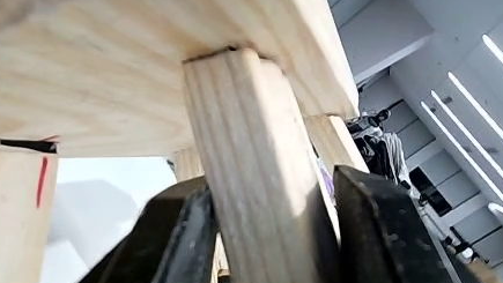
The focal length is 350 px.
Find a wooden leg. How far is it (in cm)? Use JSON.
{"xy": [253, 146], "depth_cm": 8.0}
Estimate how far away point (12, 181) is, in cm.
13.7
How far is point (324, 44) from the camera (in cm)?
9.4
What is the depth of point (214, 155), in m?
0.083
